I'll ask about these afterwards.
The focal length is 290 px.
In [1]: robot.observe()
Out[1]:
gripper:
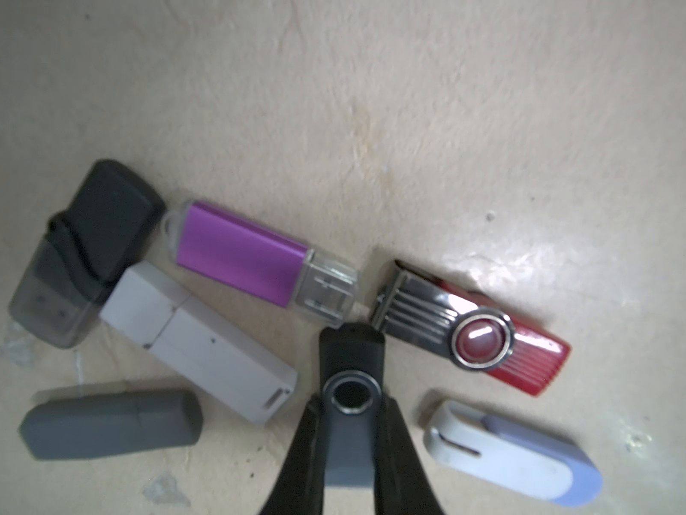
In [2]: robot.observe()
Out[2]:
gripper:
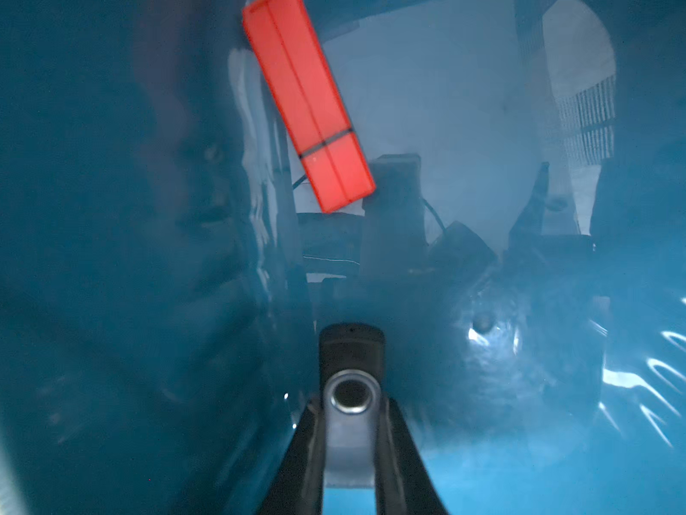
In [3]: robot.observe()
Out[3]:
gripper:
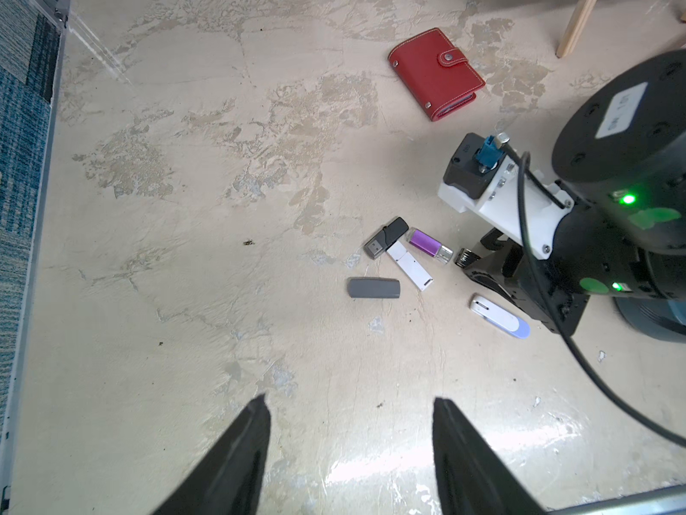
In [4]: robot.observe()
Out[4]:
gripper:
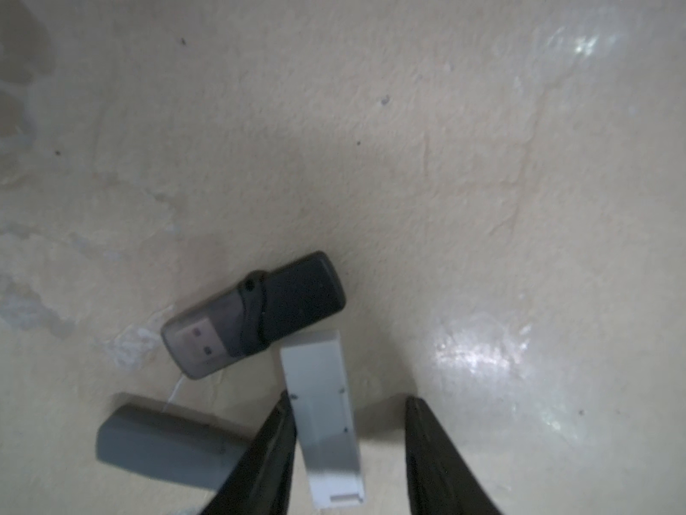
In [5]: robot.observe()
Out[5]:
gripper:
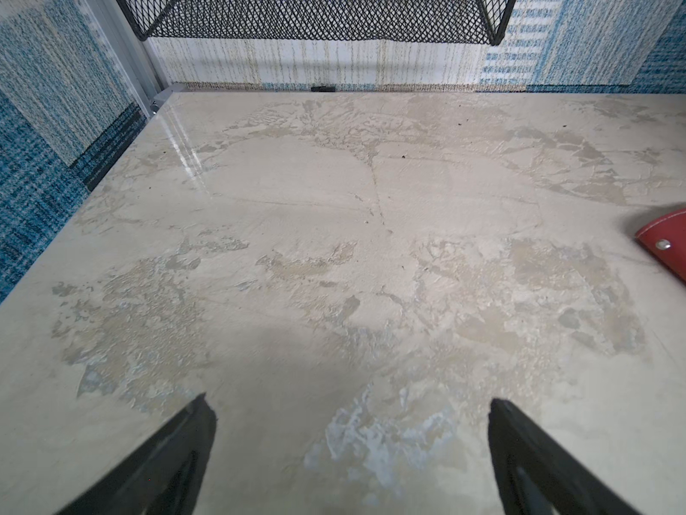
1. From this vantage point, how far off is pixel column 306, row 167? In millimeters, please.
The image puts pixel column 306, row 167 at a depth of 281 mm.
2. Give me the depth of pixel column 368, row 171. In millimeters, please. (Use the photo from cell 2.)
Pixel column 368, row 171 sits 77 mm from the camera.
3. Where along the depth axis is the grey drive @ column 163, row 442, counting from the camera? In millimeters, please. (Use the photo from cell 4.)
The camera is separated from the grey drive @ column 163, row 442 by 94 mm.
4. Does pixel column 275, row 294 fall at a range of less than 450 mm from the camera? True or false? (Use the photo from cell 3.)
True
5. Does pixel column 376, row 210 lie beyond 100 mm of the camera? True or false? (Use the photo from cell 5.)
True
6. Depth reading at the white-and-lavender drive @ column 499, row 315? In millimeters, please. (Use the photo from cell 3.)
The camera is separated from the white-and-lavender drive @ column 499, row 315 by 289 mm.
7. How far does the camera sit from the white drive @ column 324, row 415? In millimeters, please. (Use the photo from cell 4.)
Relative to the camera, the white drive @ column 324, row 415 sits at a depth of 85 mm.
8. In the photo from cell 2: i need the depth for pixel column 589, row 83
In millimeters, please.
The distance between the camera and pixel column 589, row 83 comes out to 67 mm.
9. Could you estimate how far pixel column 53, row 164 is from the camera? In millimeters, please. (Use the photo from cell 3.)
The scene depth at pixel column 53, row 164 is 378 mm.
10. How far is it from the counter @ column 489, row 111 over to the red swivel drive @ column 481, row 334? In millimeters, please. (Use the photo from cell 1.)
The estimated distance from the red swivel drive @ column 481, row 334 to the counter @ column 489, row 111 is 51 mm.
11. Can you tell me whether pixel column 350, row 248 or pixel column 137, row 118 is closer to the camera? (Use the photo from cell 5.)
Pixel column 350, row 248 and pixel column 137, row 118 differ in depth, and the closer of them is pixel column 350, row 248.
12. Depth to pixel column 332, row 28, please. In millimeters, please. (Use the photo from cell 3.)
Seen from the camera, pixel column 332, row 28 lies at a depth of 403 mm.
